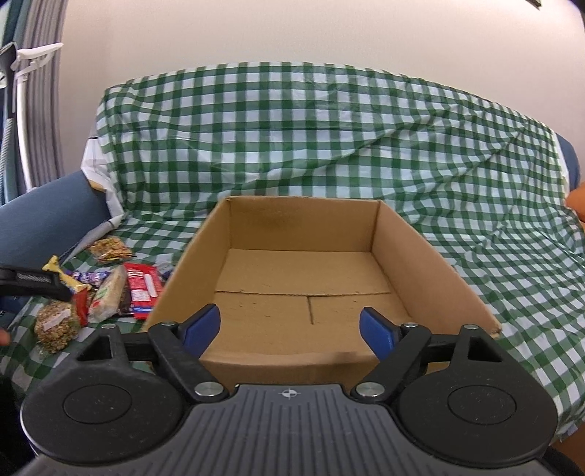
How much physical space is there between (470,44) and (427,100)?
40.2 centimetres

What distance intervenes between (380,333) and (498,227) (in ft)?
2.71

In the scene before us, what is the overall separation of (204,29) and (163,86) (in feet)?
0.81

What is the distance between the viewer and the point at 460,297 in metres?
0.23

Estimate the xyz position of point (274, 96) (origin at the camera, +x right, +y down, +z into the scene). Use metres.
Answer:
(-0.039, -0.389, 0.641)

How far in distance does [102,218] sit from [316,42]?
0.78m

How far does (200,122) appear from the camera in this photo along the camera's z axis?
64.7 cm

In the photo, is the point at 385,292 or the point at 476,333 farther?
the point at 385,292

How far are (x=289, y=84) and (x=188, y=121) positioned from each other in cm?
28.6

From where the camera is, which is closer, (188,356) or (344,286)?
(188,356)

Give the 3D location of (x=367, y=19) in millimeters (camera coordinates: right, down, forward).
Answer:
(248, -719, 624)

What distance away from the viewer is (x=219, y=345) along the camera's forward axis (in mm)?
290

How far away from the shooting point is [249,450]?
1.52 inches

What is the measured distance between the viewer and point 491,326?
6.79 inches

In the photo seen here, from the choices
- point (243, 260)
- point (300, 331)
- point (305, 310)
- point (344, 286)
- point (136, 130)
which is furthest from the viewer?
point (136, 130)

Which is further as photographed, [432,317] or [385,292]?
[385,292]

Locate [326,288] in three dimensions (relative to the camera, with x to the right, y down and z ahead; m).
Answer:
(0.055, 0.064, 0.399)

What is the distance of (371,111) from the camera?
2.143ft

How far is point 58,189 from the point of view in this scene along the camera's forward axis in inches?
17.57

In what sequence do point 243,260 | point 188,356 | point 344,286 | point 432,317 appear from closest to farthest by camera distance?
point 188,356 < point 432,317 < point 344,286 < point 243,260

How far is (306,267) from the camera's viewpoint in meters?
0.45

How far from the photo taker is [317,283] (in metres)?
0.41

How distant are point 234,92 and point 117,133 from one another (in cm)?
33.8
